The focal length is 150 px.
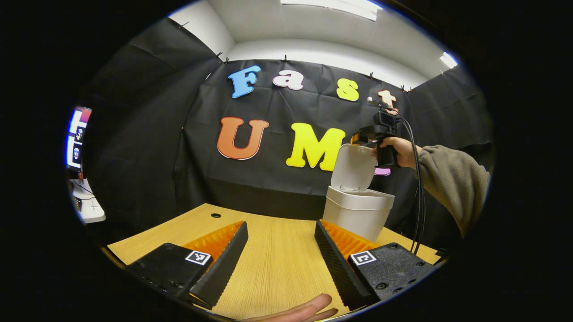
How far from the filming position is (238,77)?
808 mm

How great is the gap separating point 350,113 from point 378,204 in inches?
30.06

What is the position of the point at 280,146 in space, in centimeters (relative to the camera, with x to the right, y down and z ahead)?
(-2.2, -11.4, 79.9)

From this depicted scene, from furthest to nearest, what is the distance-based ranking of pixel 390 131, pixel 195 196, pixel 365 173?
pixel 195 196, pixel 365 173, pixel 390 131

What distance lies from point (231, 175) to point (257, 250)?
0.474 metres

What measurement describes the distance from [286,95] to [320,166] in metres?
0.564

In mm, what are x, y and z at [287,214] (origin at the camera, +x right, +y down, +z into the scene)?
(16, 319, 748)

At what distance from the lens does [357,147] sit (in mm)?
469

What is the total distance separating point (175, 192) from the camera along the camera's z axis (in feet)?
2.132

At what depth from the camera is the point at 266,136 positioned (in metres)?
0.798

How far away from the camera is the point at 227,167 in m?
0.731

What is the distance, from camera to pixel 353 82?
2.820ft

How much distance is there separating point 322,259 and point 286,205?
0.421 meters

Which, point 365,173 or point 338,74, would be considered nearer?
point 365,173

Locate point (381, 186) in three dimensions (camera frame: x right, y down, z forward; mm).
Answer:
(633, 167, 775)

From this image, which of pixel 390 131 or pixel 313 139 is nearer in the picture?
pixel 390 131

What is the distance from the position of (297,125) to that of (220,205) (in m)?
0.687

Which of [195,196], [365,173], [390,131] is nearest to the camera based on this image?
[390,131]

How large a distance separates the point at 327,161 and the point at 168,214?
1021 millimetres

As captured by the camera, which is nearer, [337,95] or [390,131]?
[390,131]

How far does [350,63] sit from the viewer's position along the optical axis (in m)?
0.875

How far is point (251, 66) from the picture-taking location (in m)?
0.835

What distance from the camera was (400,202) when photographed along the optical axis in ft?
2.298
